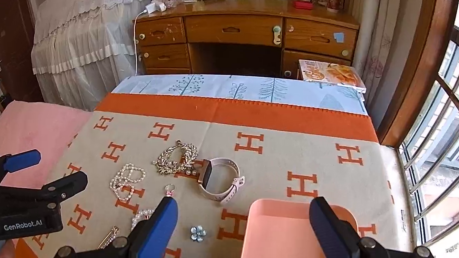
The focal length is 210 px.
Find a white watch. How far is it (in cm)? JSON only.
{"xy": [224, 197], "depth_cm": 28.3}
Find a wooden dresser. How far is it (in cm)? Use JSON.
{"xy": [186, 38], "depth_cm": 98.3}
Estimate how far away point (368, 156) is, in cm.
32.6
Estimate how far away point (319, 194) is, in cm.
28.6
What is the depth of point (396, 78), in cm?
67.8
